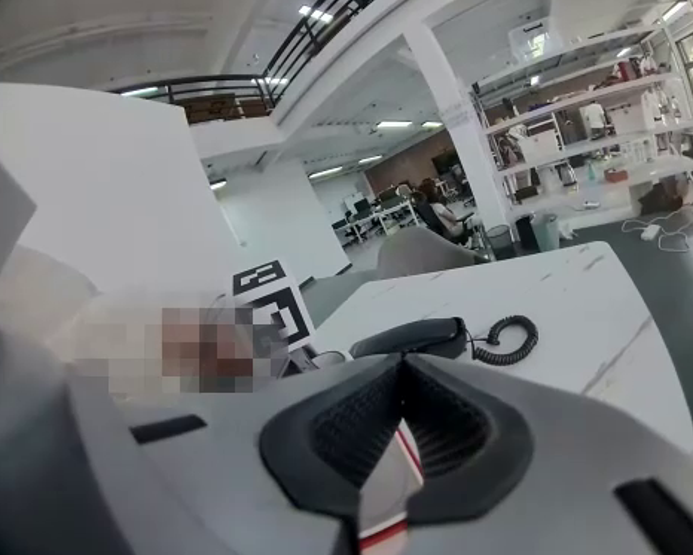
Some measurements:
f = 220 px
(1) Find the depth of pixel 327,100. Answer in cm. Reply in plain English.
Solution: In camera coordinates, pixel 327,100 has a depth of 232.0 centimetres.
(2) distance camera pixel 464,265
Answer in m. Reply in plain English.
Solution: The camera sees pixel 464,265 at a depth of 0.838 metres.
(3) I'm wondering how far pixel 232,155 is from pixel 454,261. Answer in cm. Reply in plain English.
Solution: Measured in 3D, the distance from pixel 454,261 to pixel 232,155 is 330.9 centimetres.
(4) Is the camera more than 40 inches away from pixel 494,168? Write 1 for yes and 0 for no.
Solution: 1
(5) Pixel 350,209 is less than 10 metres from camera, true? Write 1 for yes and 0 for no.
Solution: 1
